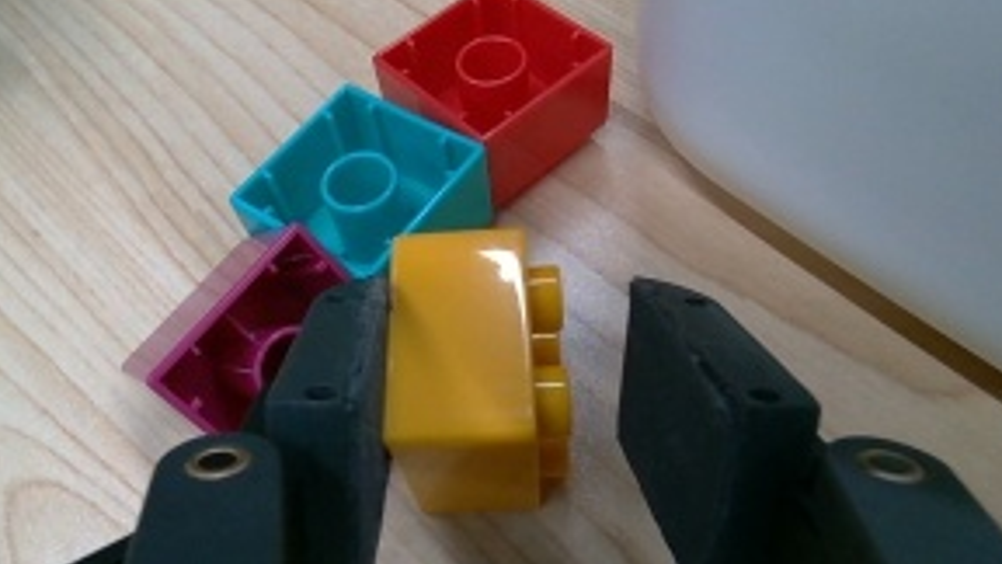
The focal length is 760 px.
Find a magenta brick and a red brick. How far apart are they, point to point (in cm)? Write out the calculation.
Magenta brick: pixel (234, 342), depth ≈ 11.4 cm
Red brick: pixel (495, 74), depth ≈ 14.3 cm
Gap in the image plane ≈ 6.5 cm
Depth gap = 14.3 − 11.4 = 2.9 cm
Total distance = √(gap in the image plane² + depth gap²) = √(6.5² + 2.9²) = 7.1 cm
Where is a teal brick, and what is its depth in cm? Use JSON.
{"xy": [363, 186], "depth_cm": 13.2}
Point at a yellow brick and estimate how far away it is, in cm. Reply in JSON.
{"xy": [478, 360], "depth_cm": 8.4}
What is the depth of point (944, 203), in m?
0.096
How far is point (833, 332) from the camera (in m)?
0.125
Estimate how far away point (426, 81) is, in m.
0.143
